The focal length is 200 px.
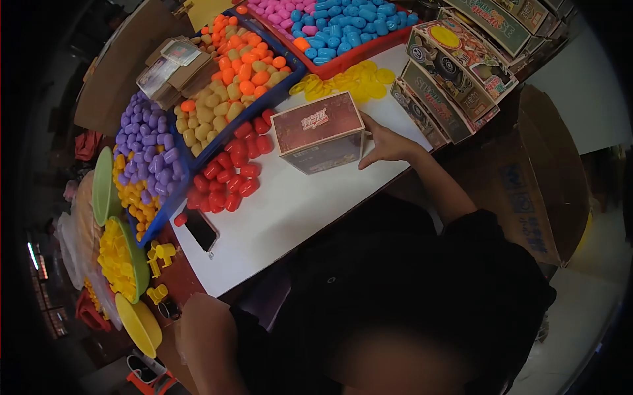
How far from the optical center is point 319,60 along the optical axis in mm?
407

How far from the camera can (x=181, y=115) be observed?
42.1 centimetres

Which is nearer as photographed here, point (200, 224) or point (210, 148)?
point (210, 148)

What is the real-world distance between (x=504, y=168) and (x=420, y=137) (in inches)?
15.54

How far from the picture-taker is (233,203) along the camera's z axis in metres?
0.45

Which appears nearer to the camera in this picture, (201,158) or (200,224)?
(201,158)

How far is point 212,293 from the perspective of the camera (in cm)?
47.4

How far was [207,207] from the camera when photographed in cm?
45.5

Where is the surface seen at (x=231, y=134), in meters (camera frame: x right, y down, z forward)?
(-0.238, -0.151, 0.432)

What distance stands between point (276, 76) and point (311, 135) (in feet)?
0.77

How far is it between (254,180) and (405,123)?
37.8 cm

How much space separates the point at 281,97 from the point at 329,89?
0.12 meters

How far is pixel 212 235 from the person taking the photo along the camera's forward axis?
0.47m

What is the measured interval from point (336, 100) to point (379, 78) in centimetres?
25.9

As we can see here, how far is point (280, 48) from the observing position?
40.0 cm

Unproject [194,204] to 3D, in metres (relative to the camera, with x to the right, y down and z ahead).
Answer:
(-0.354, 0.019, 0.445)

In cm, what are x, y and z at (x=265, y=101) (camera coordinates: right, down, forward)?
(-15.3, -22.5, 42.4)

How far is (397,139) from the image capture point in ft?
1.13

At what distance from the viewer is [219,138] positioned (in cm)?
41.6

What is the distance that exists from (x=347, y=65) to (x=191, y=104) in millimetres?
428
